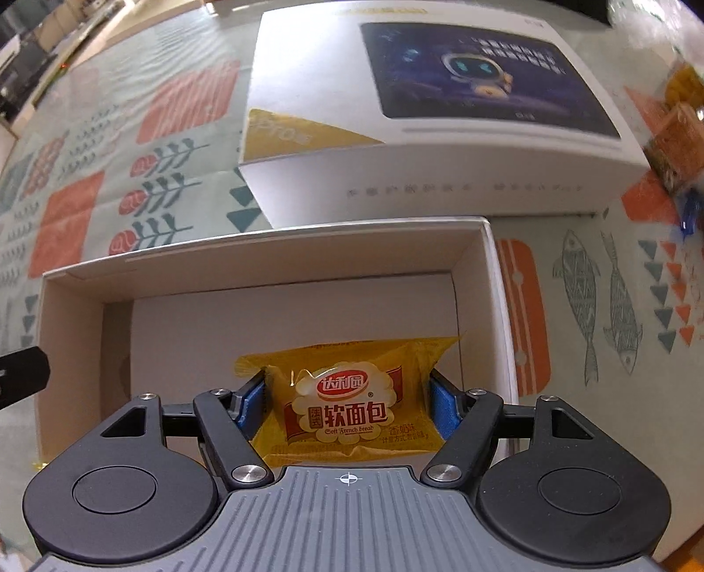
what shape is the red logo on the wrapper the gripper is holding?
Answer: an oval
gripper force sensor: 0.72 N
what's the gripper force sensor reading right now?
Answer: the gripper force sensor reads 0.72 N.
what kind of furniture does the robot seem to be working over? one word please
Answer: table
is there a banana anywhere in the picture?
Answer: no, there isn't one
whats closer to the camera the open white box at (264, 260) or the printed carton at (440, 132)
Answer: printed carton
